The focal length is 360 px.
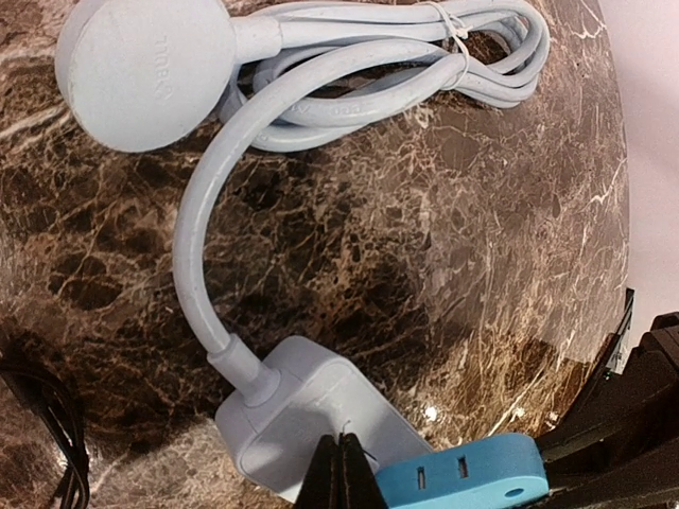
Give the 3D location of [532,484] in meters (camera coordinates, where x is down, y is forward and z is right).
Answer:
(0.065, 0.078, 0.057)

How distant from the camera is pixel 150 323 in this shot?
3.59 inches

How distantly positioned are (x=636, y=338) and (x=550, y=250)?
519mm

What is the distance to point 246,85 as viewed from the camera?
0.10m

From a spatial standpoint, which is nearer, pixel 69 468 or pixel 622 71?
pixel 69 468

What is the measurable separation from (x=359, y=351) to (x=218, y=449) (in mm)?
62

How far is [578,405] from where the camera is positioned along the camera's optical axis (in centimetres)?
33.0

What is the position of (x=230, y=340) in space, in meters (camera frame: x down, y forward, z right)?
(0.021, 0.088, -0.025)

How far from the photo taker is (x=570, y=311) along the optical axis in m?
0.26

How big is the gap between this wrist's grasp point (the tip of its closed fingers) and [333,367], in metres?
0.03

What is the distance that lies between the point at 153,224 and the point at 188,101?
0.04 meters

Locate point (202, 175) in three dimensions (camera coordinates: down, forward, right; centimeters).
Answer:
(-1.7, 7.1, -2.7)

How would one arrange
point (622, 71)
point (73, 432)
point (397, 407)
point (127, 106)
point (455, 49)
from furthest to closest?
point (622, 71) > point (397, 407) > point (455, 49) > point (73, 432) > point (127, 106)

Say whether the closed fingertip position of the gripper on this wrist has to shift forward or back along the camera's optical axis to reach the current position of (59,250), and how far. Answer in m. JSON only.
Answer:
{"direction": "back", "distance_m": 0.017}

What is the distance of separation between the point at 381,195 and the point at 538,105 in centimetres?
15.0

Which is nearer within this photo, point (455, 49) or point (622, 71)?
point (455, 49)

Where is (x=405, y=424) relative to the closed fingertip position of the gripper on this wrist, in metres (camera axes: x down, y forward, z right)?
(0.002, 0.019, 0.023)

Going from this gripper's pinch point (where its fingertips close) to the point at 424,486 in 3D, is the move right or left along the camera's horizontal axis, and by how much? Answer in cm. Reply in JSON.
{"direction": "right", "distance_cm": 2.5}

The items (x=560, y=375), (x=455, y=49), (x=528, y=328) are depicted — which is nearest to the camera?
(x=455, y=49)

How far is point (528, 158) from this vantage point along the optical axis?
189 millimetres

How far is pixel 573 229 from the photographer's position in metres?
0.24

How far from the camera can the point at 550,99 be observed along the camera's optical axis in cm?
20.3

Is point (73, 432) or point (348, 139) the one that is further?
point (348, 139)

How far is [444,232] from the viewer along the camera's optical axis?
0.495ft

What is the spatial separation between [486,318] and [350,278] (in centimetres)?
9.7

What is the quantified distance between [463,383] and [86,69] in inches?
7.84

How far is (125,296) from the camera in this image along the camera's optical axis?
0.284 feet
